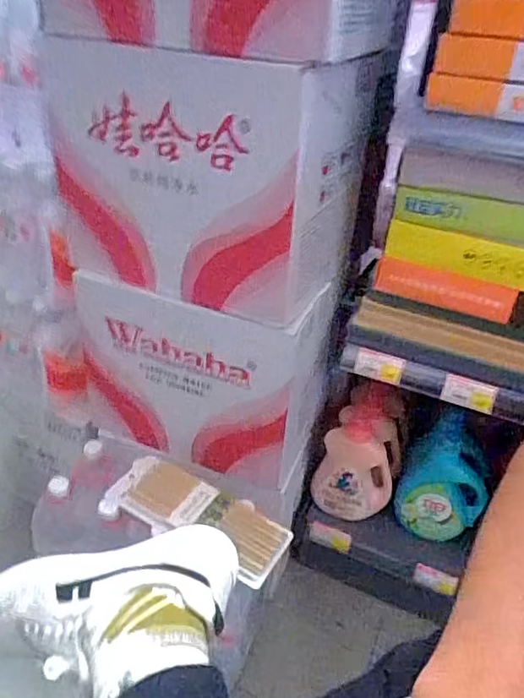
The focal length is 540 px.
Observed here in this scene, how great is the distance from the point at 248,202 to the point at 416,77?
58.6 cm

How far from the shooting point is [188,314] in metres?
0.784

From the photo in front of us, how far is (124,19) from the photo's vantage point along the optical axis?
61.2 cm

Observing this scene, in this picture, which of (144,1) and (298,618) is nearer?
(144,1)

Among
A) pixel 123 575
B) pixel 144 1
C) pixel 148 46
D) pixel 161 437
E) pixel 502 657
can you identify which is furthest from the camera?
pixel 161 437

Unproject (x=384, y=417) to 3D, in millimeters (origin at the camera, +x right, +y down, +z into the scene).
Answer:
(231, 129, 1023)

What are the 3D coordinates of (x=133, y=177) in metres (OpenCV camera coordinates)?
(-0.168, -0.224, 0.711)

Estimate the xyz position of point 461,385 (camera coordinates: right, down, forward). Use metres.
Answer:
(0.299, 0.055, 0.817)

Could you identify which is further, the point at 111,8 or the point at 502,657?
the point at 111,8

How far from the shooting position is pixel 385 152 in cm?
100.1

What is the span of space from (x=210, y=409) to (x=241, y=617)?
1.082ft

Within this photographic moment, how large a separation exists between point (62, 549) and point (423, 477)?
2.090 ft

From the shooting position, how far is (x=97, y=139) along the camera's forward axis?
2.317 ft

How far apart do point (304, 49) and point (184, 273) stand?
325mm

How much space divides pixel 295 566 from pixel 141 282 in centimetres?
64.5

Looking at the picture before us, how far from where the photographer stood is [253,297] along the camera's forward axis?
29.08 inches

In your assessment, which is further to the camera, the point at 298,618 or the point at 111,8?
the point at 298,618

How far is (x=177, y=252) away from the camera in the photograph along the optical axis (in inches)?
29.12

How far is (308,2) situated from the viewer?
16.63 inches

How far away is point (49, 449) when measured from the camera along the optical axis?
107.2cm

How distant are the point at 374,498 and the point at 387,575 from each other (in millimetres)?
145

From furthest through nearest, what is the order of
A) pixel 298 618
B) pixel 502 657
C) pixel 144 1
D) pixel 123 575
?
pixel 298 618 → pixel 144 1 → pixel 123 575 → pixel 502 657

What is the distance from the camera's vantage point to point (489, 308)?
2.568ft
